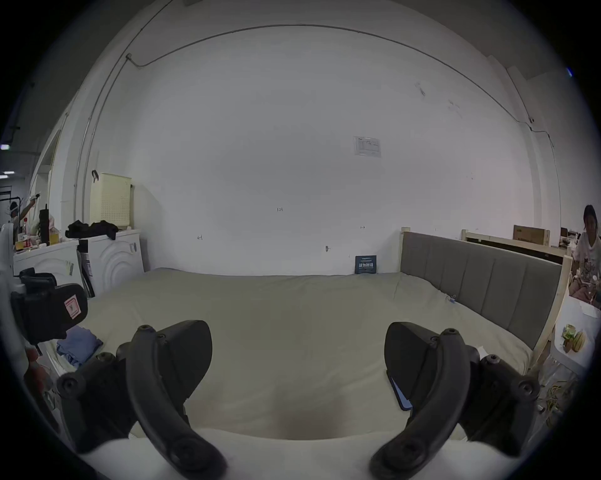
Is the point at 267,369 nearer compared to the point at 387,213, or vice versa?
the point at 267,369

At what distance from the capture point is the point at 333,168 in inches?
47.81

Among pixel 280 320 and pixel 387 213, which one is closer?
pixel 280 320

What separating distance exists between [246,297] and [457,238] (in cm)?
191.3

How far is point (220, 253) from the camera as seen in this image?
125.8cm

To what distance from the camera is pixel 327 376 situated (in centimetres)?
37.5

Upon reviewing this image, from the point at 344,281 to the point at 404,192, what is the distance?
34.53 inches

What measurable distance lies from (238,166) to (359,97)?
1174 millimetres

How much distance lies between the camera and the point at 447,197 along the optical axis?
1258mm

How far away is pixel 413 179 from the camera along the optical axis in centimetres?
123.5

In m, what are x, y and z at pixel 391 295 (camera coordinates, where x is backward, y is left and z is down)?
(-0.813, -0.467, 0.282)

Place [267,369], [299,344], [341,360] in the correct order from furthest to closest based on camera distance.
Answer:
1. [299,344]
2. [341,360]
3. [267,369]

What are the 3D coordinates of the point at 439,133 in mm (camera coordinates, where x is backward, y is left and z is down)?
(-1171, -1352, -1039)

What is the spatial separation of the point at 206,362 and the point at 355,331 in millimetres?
608

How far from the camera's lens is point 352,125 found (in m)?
1.173

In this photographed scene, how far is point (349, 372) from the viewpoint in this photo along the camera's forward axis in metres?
0.386

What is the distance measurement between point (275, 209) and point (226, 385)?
108.6 centimetres

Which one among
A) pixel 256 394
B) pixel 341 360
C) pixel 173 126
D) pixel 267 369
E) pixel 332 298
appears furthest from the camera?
pixel 173 126

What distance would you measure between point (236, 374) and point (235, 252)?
0.984 meters

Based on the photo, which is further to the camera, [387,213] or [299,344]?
[387,213]

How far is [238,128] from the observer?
3.777 ft

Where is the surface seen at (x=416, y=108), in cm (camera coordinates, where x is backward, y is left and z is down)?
(-114.3, -109.8, -125.3)

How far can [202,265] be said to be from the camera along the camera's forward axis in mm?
1263
